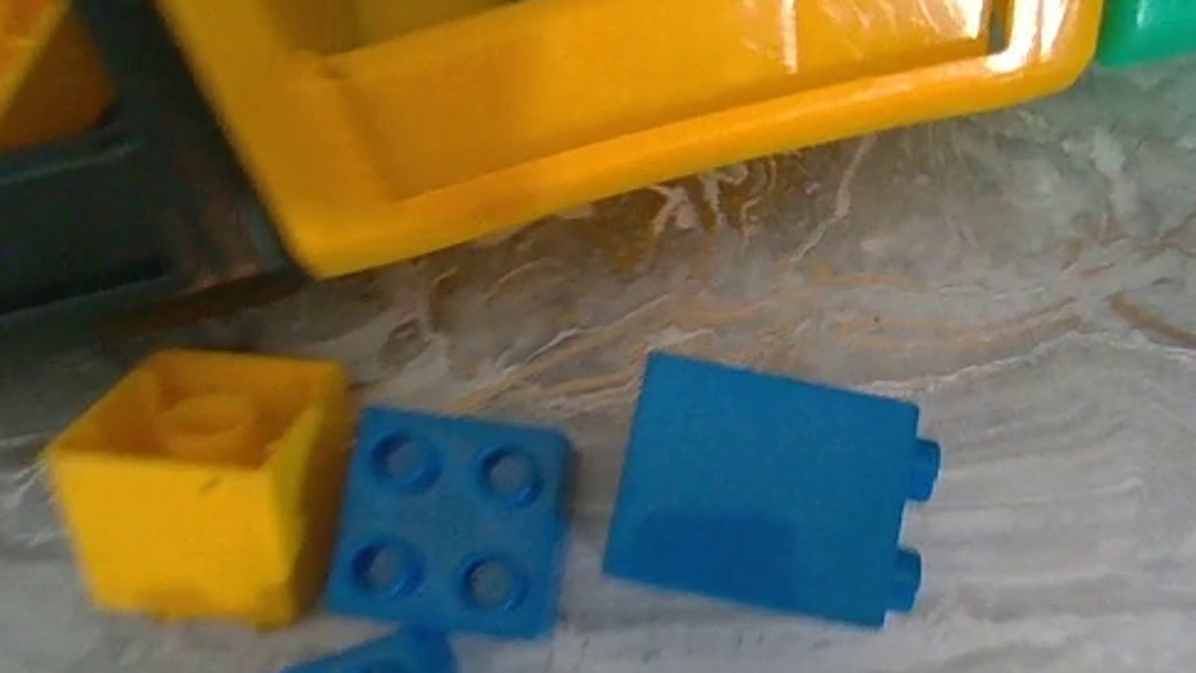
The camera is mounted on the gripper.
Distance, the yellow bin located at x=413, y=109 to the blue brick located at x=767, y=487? 6.8 cm
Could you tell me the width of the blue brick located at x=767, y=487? 3.8 cm
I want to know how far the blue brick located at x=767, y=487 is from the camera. 13.0 cm
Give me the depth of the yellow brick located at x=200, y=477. 13.1 cm
